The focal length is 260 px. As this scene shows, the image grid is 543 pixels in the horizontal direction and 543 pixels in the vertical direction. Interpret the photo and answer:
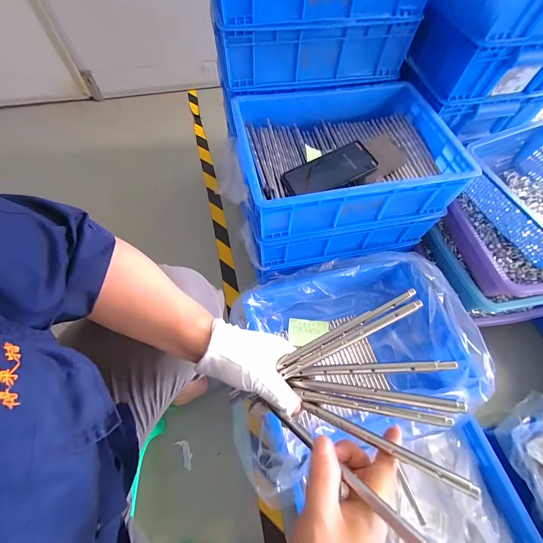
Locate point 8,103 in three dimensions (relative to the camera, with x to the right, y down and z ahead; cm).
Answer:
(-124.4, -79.5, 124.6)

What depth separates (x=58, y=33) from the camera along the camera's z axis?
42.72 inches

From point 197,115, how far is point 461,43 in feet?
3.576

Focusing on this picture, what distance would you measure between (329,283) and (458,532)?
513 mm

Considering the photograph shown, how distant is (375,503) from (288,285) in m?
0.423

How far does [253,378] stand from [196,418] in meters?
0.502

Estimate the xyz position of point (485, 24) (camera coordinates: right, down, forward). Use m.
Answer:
(0.376, -0.435, 0.463)

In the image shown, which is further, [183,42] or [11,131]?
[11,131]

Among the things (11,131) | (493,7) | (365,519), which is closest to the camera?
(365,519)

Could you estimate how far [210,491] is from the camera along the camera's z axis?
0.568 m

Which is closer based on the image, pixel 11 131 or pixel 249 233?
pixel 249 233

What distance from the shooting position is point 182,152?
1225mm

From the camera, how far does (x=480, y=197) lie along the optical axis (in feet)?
1.906

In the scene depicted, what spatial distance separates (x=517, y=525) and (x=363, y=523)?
0.591 m

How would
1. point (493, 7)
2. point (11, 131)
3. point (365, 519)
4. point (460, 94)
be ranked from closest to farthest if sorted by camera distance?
1. point (365, 519)
2. point (493, 7)
3. point (460, 94)
4. point (11, 131)

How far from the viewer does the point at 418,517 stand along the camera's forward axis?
509mm

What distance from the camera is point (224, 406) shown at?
64.7 centimetres

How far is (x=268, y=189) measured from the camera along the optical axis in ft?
1.617

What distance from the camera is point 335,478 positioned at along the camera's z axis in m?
0.185

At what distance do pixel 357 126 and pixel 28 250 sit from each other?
2.027ft

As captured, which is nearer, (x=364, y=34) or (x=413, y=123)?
(x=364, y=34)

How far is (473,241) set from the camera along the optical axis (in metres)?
0.590

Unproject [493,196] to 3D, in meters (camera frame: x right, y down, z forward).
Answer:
(0.475, -0.161, 0.563)
